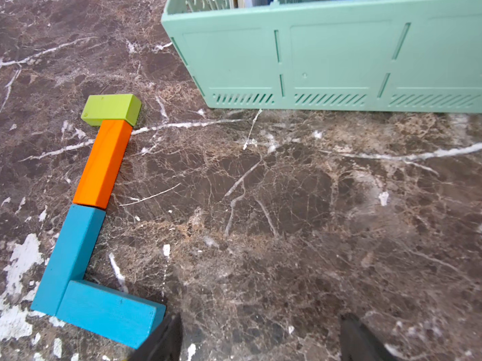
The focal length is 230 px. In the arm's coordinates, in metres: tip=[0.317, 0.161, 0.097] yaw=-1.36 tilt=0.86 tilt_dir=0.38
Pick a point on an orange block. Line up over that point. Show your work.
Orange block: pixel (93, 190)
Spot straight below the gripper: (282, 312)
Gap right in the image ≈ -0.179 m
Gap up in the image ≈ 0.099 m
Image right, in the arm's axes = (cos(yaw), sin(yaw)) = (cos(-1.36), sin(-1.36)) = (0.209, -0.978)
Image up, in the arm's axes = (-sin(yaw), cos(yaw)) = (0.978, 0.209)
Move = gap right · image right + gap up · image up = -0.179 · (0.209, -0.978) + 0.099 · (0.978, 0.209) = (0.059, 0.196) m
Goal = tip + move = (0.317, 0.161) + (0.059, 0.196) = (0.376, 0.357) m
Length of the move = √(0.059² + 0.196²) = 0.205 m
Lined up before the move (within 0.02 m)? 0.205 ≥ 0.02, so no
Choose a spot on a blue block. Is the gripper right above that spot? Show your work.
Blue block: pixel (84, 221)
Spot straight below the gripper: (282, 312)
Gap right in the image ≈ -0.180 m
Gap up in the image ≈ 0.070 m
Image right, in the arm's axes = (cos(yaw), sin(yaw)) = (cos(-1.36), sin(-1.36)) = (0.209, -0.978)
Image up, in the arm's axes = (-sin(yaw), cos(yaw)) = (0.978, 0.209)
Move = gap right · image right + gap up · image up = -0.180 · (0.209, -0.978) + 0.070 · (0.978, 0.209) = (0.031, 0.191) m
Goal = tip + move = (0.317, 0.161) + (0.031, 0.191) = (0.348, 0.352) m
Length of the move = √(0.031² + 0.191²) = 0.193 m
Lined up (within 0.02 m)? 0.193 ≥ 0.02, so no
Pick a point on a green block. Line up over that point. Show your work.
Green block: pixel (118, 105)
Spot straight below the gripper: (282, 312)
Gap right in the image ≈ -0.171 m
Gap up in the image ≈ 0.190 m
Image right, in the arm's axes = (cos(yaw), sin(yaw)) = (cos(-1.36), sin(-1.36)) = (0.209, -0.978)
Image up, in the arm's axes = (-sin(yaw), cos(yaw)) = (0.978, 0.209)
Move = gap right · image right + gap up · image up = -0.171 · (0.209, -0.978) + 0.190 · (0.978, 0.209) = (0.150, 0.207) m
Goal = tip + move = (0.317, 0.161) + (0.150, 0.207) = (0.467, 0.368) m
Length of the move = √(0.150² + 0.207²) = 0.256 m
Lined up before the move (within 0.02 m)? 0.256 ≥ 0.02, so no
